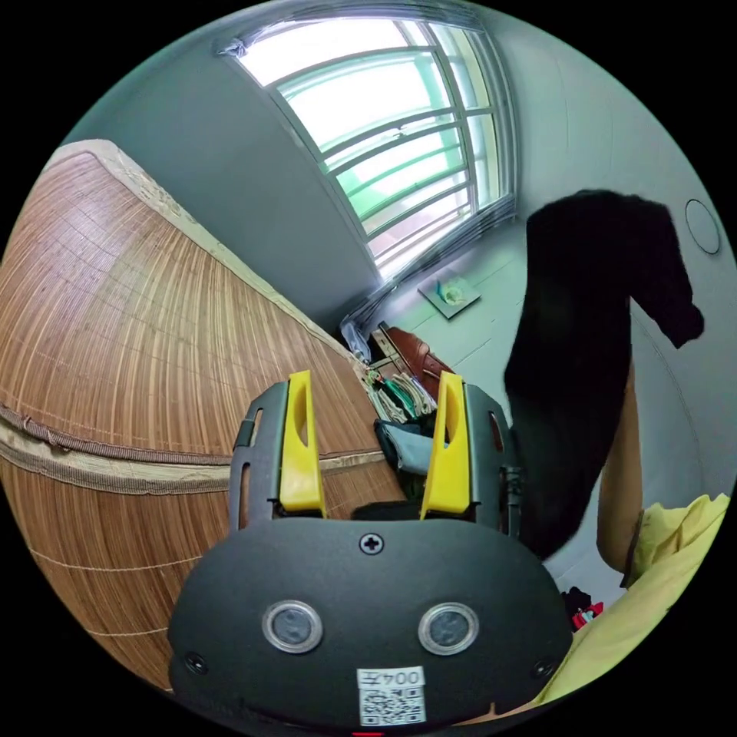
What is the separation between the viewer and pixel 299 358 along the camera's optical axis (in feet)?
2.44

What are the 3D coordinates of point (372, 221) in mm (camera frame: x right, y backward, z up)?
(2, -1652, 1380)

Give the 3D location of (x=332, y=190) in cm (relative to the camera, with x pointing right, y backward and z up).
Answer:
(-28.1, -117.9, 131.2)

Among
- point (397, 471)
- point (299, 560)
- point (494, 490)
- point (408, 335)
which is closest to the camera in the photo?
point (299, 560)

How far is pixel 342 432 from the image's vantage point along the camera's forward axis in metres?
0.69

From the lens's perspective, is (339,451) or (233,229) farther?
(233,229)

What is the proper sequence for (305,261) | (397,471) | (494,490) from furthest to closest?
(305,261) → (397,471) → (494,490)

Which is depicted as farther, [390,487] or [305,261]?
[305,261]

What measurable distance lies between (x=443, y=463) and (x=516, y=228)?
3.20 metres

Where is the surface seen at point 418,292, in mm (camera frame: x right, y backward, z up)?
(513, -2257, 912)

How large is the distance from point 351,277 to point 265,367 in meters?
1.66

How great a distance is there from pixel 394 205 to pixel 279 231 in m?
1.08

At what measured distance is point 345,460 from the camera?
23.06 inches

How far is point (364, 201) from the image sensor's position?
147.1 cm

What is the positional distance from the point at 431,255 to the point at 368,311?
0.90m

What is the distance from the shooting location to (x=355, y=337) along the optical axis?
1965 mm

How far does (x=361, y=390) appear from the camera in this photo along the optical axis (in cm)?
128.0

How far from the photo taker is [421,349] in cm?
197.2

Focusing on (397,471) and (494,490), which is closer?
(494,490)

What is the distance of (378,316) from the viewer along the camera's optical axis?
2.29 meters

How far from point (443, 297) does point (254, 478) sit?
2.27 metres

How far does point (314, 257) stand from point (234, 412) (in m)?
1.59

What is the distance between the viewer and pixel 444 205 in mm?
1771
